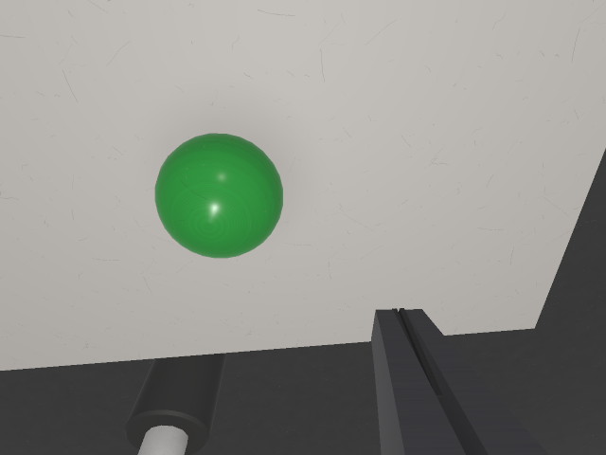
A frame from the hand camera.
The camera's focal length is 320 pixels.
- What depth would a depth sensor at the camera report for the point at x=311, y=393? Round it. Reply in plain English.
- I'd estimate 154 centimetres.
- Depth to the ball near x=219, y=195, please. Round it. Reply in plain English.
- It's 16 centimetres away.
- Tell me the distance from the camera to the point at x=111, y=51. Round it. Reply in plain English.
- It's 19 centimetres away.
- The point at x=583, y=241 is how far from the camera? Round it. Reply in plain English.
- Estimated at 116 centimetres.
- the point at x=379, y=450 or the point at x=386, y=218 nearer to camera
Reply in plain English.
- The point at x=386, y=218 sits closer.
- Give the 3D distance separating the ball near x=219, y=195 and the point at x=583, y=241. Round it. Reply in plain English.
- Somewhere around 147 centimetres.
